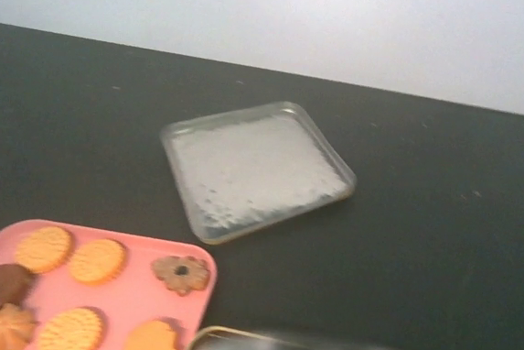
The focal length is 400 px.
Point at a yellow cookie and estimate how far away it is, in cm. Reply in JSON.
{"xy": [69, 337], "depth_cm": 31.5}
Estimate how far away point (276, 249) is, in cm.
39.6
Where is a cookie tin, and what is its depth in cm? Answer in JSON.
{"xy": [258, 168], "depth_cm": 46.2}
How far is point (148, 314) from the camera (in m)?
0.342
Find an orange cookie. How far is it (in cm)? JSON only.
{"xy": [43, 250], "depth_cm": 36.6}
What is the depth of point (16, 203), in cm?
41.6
